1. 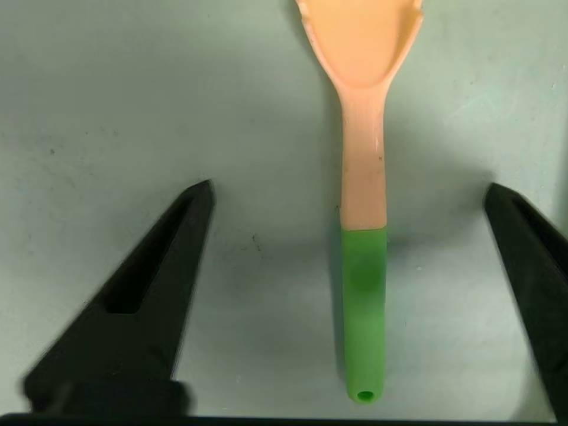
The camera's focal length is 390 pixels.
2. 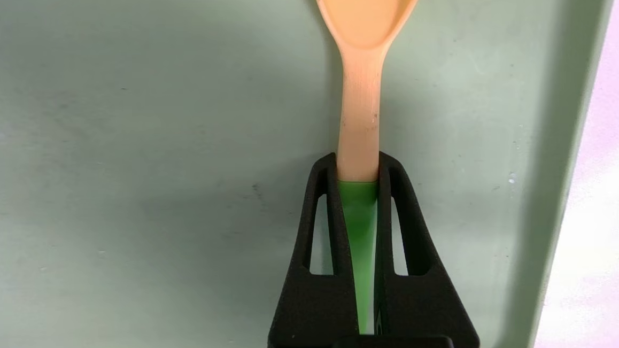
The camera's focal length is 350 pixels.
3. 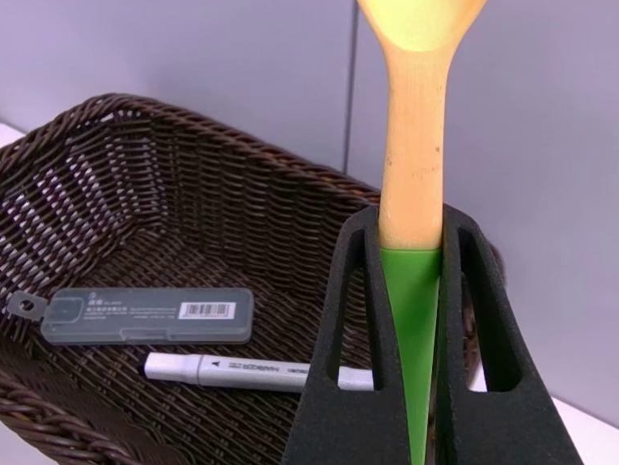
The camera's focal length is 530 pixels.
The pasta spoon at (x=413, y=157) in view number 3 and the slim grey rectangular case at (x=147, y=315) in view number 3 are 27 cm apart.
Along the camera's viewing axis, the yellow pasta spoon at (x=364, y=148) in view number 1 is 10 cm out.
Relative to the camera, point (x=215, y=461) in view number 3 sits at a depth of 29 cm.
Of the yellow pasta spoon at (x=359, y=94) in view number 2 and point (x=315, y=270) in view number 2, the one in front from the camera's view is the yellow pasta spoon at (x=359, y=94) in view number 2.
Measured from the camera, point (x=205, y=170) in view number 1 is 12 cm away.
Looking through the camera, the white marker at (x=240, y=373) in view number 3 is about 31 cm away.
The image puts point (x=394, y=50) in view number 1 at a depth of 9 cm.
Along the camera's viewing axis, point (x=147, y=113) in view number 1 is 11 cm out.
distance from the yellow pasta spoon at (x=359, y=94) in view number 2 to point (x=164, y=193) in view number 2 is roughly 8 cm
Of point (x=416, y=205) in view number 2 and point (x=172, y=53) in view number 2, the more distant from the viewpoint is point (x=172, y=53) in view number 2.
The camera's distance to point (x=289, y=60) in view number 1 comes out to 10 cm.
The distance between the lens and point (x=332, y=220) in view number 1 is 12 cm.
